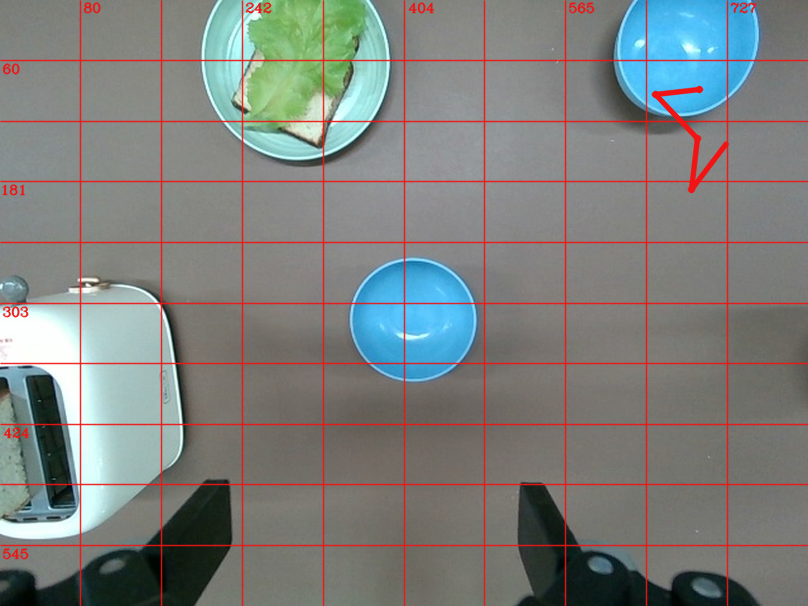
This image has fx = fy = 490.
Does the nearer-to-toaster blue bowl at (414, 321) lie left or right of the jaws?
right
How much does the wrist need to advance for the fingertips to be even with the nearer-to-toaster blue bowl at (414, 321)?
Estimated 39.9 centimetres.
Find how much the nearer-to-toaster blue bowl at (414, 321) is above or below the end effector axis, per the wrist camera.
Offset is 1.3 centimetres up.
